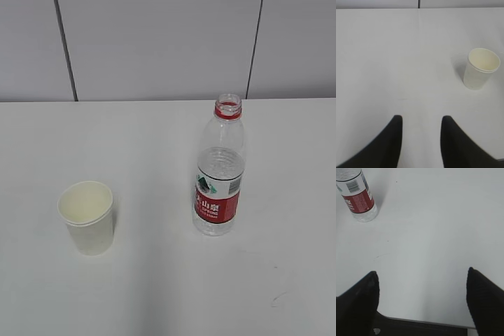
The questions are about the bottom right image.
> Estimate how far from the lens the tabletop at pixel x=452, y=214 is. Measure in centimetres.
43.4
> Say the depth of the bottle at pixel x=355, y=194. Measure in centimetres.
36.3
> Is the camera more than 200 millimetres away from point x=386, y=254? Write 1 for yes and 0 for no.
1
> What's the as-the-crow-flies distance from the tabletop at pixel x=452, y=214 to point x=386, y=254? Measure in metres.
0.193
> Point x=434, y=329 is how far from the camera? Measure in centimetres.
31.9
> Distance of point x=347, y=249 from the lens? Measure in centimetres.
39.9
